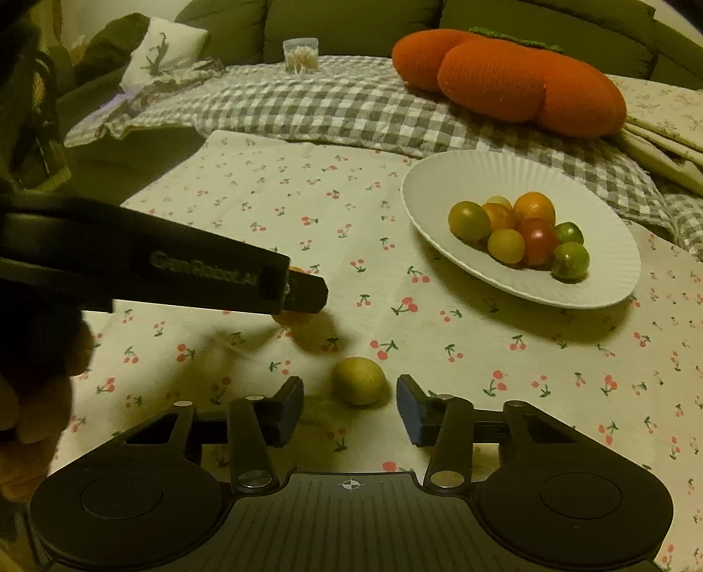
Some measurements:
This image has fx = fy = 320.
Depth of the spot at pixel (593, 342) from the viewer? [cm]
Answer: 18.3 cm
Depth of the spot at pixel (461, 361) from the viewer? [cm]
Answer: 18.3 cm
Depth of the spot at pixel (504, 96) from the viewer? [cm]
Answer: 27.8 cm
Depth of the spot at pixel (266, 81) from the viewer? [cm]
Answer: 45.1 cm
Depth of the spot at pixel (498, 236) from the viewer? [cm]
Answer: 21.2 cm
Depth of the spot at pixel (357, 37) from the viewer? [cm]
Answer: 69.2 cm
